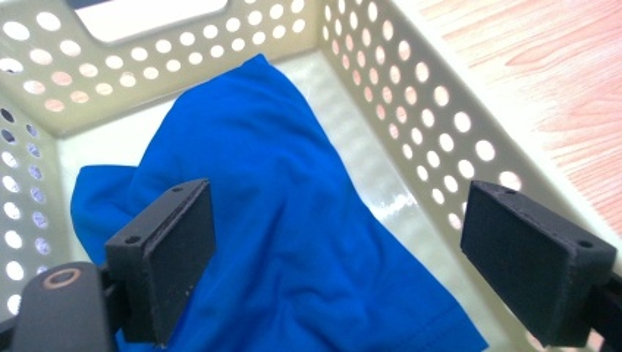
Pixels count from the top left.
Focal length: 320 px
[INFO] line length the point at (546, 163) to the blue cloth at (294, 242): 10.9 centimeters
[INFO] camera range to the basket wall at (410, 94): 16.0 centimeters
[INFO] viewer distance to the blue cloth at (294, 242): 15.9 centimeters
